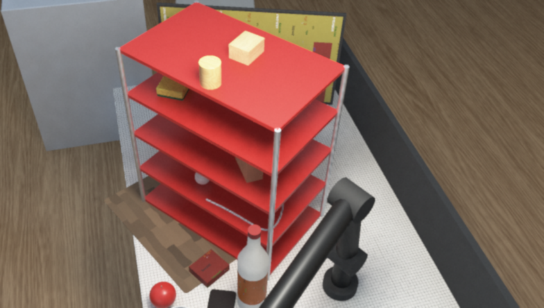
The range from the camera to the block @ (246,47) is 1.30 meters.
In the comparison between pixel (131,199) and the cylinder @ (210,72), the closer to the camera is the cylinder @ (210,72).
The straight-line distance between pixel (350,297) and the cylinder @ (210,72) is 0.71 meters.
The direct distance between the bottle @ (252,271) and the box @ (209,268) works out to 0.23 meters.
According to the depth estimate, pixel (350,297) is 1.50 meters from the camera.
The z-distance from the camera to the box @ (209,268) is 1.53 meters.
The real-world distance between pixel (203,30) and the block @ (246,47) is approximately 0.17 meters.
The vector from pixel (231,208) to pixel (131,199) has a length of 0.37 meters.
